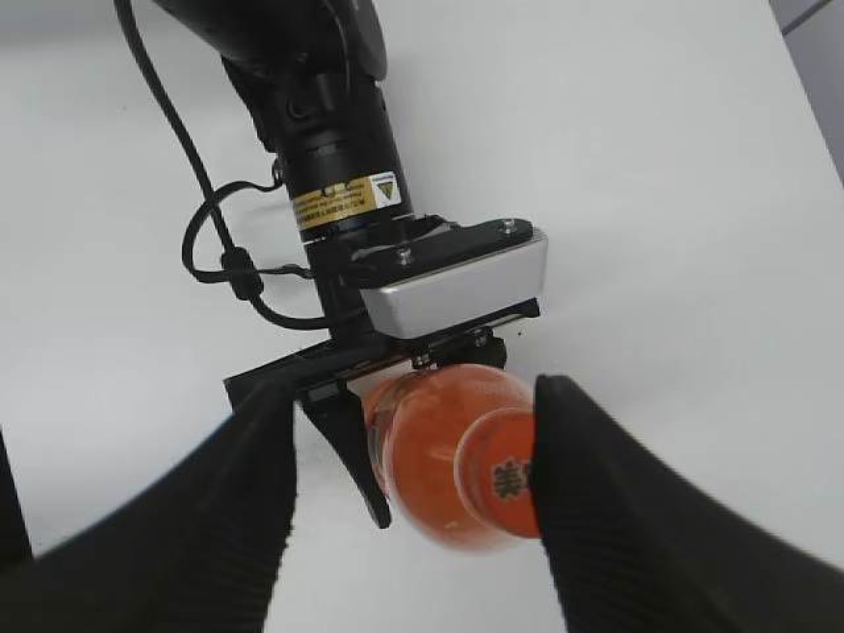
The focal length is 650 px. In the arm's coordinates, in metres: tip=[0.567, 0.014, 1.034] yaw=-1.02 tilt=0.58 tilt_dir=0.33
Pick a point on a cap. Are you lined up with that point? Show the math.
Cap: pixel (496, 460)
Spot straight below the gripper: (365, 409)
Offset right in the image ≈ 0.021 m
Offset up in the image ≈ -0.008 m
Image right, in the arm's axes = (cos(yaw), sin(yaw)) = (cos(-1.02), sin(-1.02)) = (0.523, -0.852)
Image up, in the arm's axes = (-sin(yaw), cos(yaw)) = (0.852, 0.523)
Move = offset right × image right + offset up × image up = 0.021 × (0.523, -0.852) + (-0.008) × (0.852, 0.523) = (0.004, -0.022) m
New position = tip + move = (0.567, 0.014) + (0.004, -0.022) = (0.571, -0.008) m
Distance to move = √(0.004² + (-0.022)²) = 0.022 m
Lined up (within 0.02 m)? 0.022 ≥ 0.02, so no
